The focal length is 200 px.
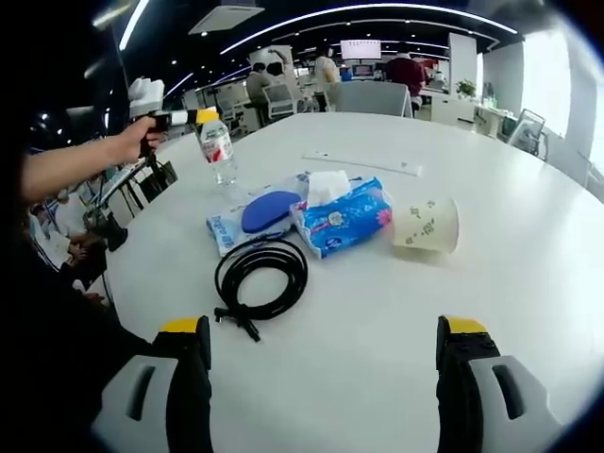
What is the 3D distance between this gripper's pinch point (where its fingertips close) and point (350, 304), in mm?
92

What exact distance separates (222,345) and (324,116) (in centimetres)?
102.2

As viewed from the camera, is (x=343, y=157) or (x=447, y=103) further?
(x=447, y=103)

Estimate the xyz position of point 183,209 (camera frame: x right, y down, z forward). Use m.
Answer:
(-0.343, -0.054, 0.426)

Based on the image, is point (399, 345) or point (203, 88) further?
point (203, 88)

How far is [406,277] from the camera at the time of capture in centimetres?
22.4

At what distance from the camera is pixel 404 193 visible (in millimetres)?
344

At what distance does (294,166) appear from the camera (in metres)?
0.48

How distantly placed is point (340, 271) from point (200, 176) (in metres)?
0.58

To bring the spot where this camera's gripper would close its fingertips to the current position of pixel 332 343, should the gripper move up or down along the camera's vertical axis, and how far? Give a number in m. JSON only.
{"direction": "down", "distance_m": 0.059}

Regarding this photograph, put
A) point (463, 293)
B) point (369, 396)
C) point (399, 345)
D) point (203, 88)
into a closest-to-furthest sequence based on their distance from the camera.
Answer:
point (369, 396) → point (399, 345) → point (463, 293) → point (203, 88)

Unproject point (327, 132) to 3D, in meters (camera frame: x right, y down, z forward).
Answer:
(0.031, -0.358, 0.668)

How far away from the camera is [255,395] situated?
0.14 meters

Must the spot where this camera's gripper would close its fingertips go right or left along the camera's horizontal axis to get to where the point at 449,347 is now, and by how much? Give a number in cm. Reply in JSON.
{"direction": "right", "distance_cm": 4.6}

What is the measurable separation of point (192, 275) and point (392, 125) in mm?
805

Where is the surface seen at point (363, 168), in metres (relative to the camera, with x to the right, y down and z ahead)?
(0.103, -0.142, 0.432)

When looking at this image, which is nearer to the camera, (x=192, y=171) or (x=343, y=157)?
(x=343, y=157)

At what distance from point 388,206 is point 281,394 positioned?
28.1 cm

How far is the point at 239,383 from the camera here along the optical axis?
15.4 cm

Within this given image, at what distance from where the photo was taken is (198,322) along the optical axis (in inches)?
3.23

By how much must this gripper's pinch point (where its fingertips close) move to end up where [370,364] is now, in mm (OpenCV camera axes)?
(39, 75, 32)

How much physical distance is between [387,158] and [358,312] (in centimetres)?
39.7

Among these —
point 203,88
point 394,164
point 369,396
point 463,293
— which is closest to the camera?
point 369,396

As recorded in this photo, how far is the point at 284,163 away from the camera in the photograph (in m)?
0.51

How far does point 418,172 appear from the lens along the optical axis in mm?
399

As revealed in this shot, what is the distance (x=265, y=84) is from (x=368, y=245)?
11.718 feet

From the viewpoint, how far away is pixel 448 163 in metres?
0.42
